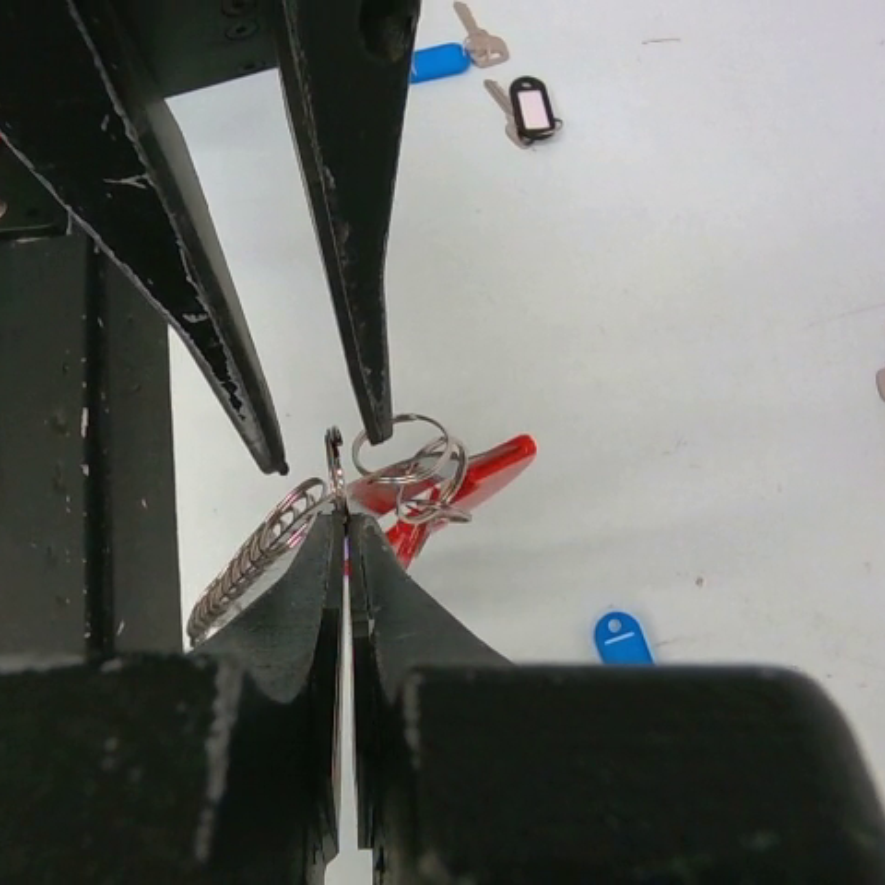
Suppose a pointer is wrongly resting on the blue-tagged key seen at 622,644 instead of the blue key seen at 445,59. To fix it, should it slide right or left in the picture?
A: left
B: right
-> A: left
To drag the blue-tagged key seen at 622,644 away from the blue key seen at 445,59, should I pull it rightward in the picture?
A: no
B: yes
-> B: yes
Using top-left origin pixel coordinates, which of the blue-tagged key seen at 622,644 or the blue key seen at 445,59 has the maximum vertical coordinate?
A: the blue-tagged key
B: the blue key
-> A: the blue-tagged key
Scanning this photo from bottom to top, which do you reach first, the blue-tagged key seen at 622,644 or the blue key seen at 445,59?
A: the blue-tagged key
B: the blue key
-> A: the blue-tagged key
